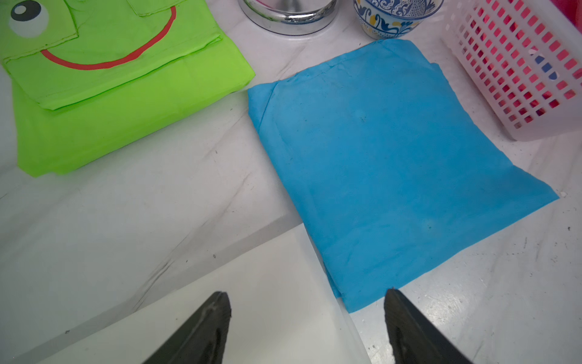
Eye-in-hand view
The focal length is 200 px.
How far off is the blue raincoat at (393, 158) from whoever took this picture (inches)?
8.3 inches

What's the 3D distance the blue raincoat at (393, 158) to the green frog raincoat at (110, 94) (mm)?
288 millimeters

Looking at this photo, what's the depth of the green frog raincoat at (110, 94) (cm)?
19.9 centimeters

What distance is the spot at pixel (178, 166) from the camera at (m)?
0.207 meters

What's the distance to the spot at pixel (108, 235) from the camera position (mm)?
182 millimeters

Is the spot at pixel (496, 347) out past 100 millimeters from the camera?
Yes

